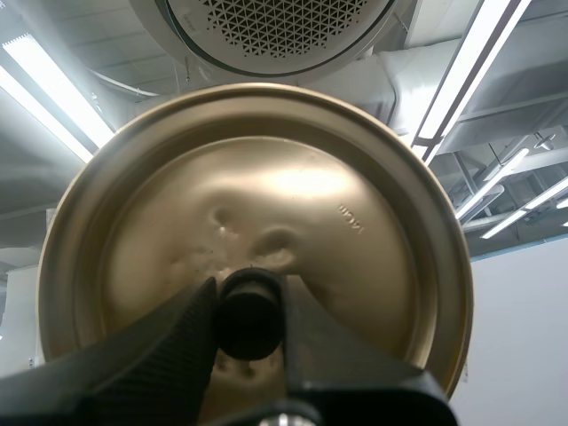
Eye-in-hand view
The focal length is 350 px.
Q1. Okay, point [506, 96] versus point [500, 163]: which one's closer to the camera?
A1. Point [506, 96].

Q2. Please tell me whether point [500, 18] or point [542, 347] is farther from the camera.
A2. Point [500, 18].

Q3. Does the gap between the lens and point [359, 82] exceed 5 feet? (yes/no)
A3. Yes.

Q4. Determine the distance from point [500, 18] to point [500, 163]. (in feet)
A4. Approximately 8.1 feet.

